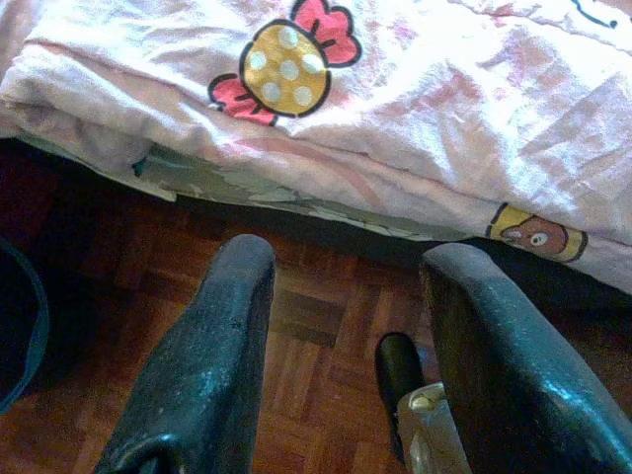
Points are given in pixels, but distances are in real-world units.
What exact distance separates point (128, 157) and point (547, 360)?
394mm

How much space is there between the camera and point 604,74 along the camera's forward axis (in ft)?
0.935

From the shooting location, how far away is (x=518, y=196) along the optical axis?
293 mm

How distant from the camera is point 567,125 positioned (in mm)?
287

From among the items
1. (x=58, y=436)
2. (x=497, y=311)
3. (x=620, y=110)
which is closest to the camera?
(x=497, y=311)

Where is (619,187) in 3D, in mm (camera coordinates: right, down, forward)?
(219, -34, 285)

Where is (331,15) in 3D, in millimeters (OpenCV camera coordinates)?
(11, -157, 285)

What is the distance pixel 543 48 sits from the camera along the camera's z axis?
0.939 feet

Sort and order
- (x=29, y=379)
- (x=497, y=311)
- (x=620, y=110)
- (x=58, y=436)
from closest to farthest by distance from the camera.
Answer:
(x=497, y=311) → (x=620, y=110) → (x=29, y=379) → (x=58, y=436)

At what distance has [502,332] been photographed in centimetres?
6.4

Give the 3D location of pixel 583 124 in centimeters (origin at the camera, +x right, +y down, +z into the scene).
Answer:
(19.3, -7.9, 28.6)

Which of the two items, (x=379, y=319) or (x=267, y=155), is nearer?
(x=267, y=155)

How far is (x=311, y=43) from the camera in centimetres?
29.1

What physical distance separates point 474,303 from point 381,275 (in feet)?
2.139

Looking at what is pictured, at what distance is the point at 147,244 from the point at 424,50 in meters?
0.663

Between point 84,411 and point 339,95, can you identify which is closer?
point 339,95

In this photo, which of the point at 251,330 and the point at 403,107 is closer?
the point at 251,330

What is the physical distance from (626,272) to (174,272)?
686 millimetres

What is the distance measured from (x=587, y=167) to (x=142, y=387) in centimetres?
32.6

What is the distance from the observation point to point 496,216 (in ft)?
1.034

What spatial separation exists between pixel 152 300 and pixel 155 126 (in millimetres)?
531

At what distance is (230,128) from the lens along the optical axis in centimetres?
31.2

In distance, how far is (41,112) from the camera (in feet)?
1.078
